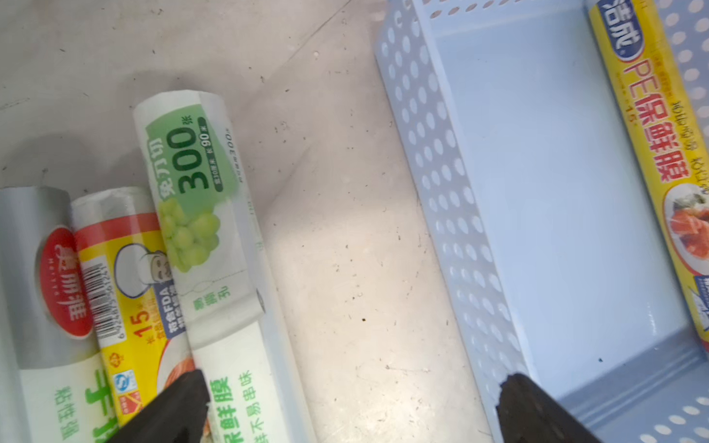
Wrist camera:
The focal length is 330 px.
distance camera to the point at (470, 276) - 19.0 cm.
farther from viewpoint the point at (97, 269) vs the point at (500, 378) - The point at (500, 378).
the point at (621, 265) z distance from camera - 26.5 cm.
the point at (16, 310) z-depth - 14.8 cm.
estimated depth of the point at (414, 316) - 22.8 cm.
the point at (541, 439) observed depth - 7.7 cm.
